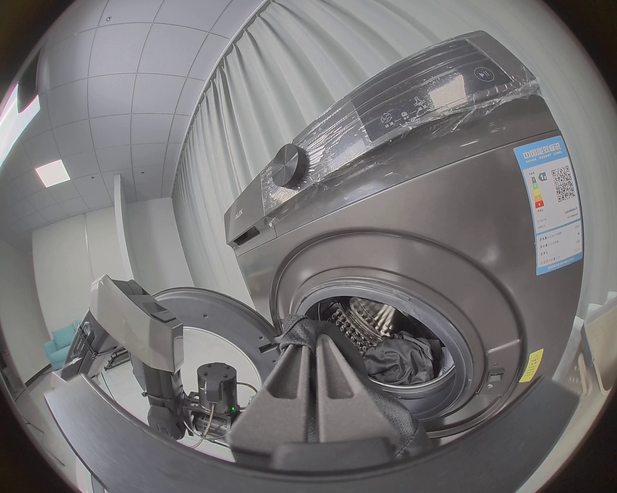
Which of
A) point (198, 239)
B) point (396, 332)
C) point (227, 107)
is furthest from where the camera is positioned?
point (198, 239)

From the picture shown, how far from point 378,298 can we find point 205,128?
2411mm

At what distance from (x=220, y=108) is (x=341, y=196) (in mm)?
1948

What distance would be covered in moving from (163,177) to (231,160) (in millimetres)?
3210

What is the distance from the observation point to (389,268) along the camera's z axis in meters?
0.18

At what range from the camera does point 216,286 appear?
2082 millimetres

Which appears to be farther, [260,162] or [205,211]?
[205,211]

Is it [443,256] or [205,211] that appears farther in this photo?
[205,211]

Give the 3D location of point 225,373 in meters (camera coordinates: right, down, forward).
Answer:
(-0.118, 0.180, 0.185)

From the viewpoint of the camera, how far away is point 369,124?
0.448 ft

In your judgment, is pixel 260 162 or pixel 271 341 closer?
pixel 271 341

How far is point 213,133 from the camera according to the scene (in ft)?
4.61

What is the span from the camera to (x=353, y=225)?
7.26 inches

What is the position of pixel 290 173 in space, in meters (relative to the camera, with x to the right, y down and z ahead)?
(-0.024, -0.092, 0.200)

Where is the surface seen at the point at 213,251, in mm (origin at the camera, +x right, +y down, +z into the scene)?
(-1178, 74, 1881)

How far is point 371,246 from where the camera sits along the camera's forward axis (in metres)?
0.18

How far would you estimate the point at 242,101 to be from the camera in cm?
100.6

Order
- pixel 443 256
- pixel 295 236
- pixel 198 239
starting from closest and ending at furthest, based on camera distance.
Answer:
pixel 443 256
pixel 295 236
pixel 198 239

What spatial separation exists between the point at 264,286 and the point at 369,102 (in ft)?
1.20

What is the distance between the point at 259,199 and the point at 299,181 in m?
0.10

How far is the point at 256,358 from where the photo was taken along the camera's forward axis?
0.32 meters

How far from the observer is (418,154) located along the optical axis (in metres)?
0.12

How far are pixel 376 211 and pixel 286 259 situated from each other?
0.569ft
